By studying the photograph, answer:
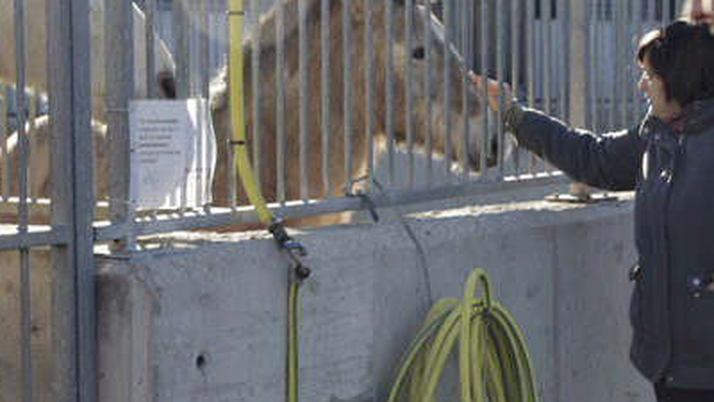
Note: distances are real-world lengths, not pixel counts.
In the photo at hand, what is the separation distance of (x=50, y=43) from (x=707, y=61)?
195 centimetres

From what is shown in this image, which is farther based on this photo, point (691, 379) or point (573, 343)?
point (573, 343)

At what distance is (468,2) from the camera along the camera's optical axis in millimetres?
4150

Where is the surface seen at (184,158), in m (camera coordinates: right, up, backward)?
(-0.41, 0.10, -2.96)

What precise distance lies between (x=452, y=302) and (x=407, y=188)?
425mm

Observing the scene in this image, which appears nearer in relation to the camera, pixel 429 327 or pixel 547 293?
pixel 429 327

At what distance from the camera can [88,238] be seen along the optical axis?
2.83m

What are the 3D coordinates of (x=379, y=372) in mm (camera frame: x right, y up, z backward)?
(63, -482, -3470)

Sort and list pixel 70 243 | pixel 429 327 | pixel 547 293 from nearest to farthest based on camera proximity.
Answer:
pixel 70 243 < pixel 429 327 < pixel 547 293

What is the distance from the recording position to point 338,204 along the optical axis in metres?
3.58

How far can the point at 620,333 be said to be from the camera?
4.58m

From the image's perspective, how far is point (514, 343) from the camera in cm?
371

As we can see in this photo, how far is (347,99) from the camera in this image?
3577 mm

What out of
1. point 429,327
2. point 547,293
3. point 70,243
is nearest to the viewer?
point 70,243

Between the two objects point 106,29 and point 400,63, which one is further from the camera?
point 400,63

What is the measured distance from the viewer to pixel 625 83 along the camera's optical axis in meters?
4.95

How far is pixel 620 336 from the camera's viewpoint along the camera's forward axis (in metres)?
4.58

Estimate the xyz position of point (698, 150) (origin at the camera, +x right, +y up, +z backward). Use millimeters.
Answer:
(996, 146, -3617)

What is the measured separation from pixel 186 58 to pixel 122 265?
58 centimetres

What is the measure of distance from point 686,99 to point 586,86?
3.47 ft

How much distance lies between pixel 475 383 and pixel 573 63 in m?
1.71

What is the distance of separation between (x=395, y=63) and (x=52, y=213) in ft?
5.98

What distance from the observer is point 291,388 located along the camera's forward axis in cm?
310
